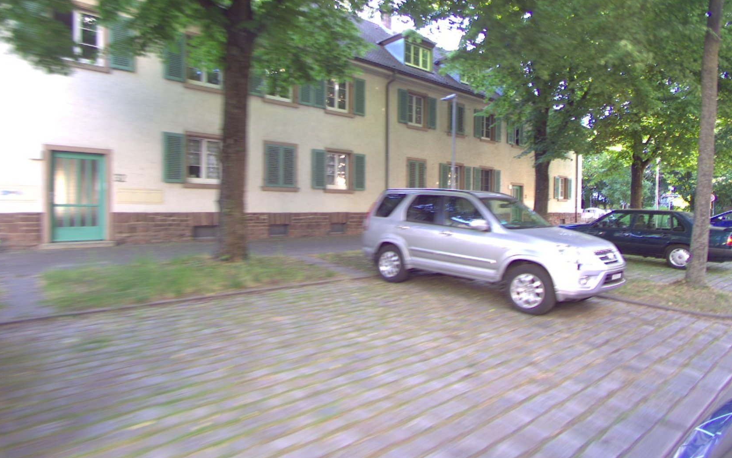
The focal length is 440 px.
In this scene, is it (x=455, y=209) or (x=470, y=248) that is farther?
(x=455, y=209)

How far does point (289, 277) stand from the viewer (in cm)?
760

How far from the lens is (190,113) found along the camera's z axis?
12.5 metres

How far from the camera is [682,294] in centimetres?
703

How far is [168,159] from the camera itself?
1205 cm

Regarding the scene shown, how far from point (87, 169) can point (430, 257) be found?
30.1 ft

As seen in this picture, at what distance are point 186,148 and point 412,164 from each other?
374 inches

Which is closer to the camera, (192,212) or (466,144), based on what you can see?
(192,212)

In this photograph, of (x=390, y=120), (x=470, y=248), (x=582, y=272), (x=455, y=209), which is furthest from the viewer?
(x=390, y=120)

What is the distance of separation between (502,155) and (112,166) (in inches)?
727

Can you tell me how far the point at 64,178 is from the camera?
35.0 feet

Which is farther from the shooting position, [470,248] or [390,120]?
[390,120]

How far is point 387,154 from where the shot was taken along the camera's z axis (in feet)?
57.7

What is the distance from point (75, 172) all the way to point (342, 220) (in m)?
8.51

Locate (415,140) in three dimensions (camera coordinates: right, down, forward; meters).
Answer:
(2.15, -3.68, 18.73)

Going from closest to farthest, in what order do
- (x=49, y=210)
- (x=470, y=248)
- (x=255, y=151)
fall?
(x=470, y=248), (x=49, y=210), (x=255, y=151)

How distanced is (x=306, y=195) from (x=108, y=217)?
6.15 meters

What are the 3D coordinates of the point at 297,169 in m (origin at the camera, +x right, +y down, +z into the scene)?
(-2.36, -1.97, 14.85)

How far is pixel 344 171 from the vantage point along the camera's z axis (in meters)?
16.6

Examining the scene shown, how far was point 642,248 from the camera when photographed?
1160 cm

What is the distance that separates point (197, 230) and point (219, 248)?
16.6 feet

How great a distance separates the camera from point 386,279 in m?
7.96

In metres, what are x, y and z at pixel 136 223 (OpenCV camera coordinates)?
(-6.16, -0.13, 11.62)
